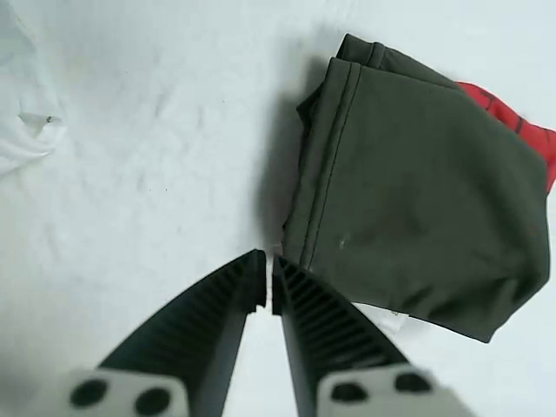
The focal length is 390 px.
Quick one: depth of the folded dark green shirt at (417, 200) (inches)?
9.3in
How much distance separates the camera from the spot at (539, 239) (inches)?
9.4in
is the spot at (103, 392) nearer to camera compared to the spot at (185, 264)
yes
Along the viewing direction, how far away is the spot at (246, 359) (inches)?
11.1in
The spot at (289, 154) is how far from the camera (inches)?
10.5in
Tell me how far into the scene the spot at (130, 181) sits, measured from the camera. Use inches.
10.0in
